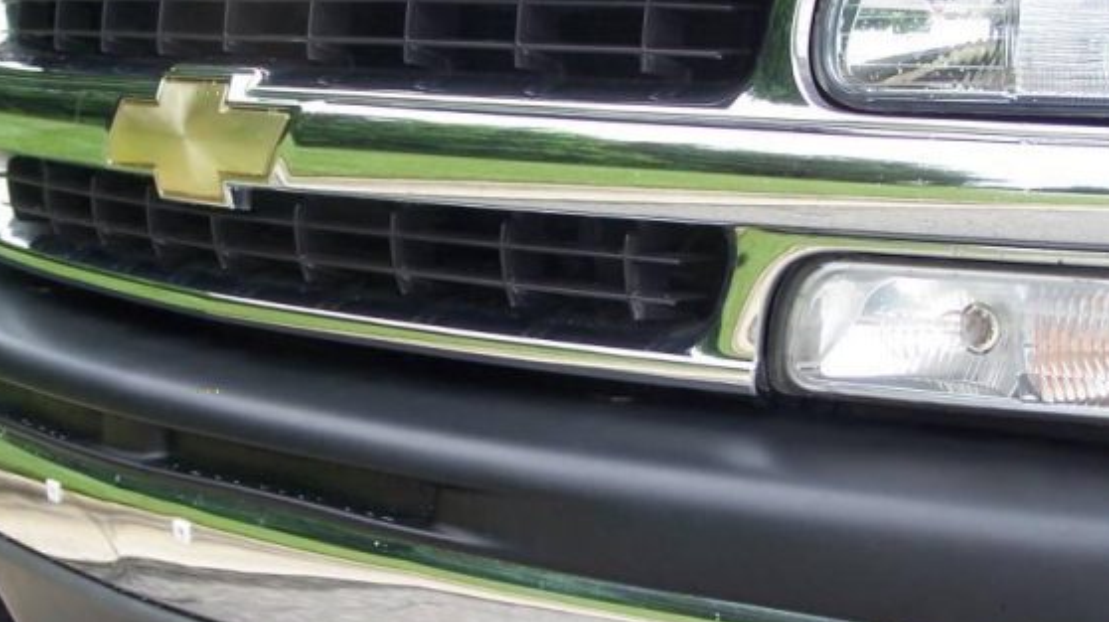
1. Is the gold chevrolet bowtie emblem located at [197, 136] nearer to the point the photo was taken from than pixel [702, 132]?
no
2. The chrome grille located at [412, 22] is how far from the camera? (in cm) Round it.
246 cm
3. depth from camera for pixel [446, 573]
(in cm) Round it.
225 cm
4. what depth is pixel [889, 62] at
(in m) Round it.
2.19 m
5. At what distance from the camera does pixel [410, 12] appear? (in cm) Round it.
246 cm
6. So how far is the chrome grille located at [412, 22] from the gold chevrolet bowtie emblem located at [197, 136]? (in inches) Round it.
11 in
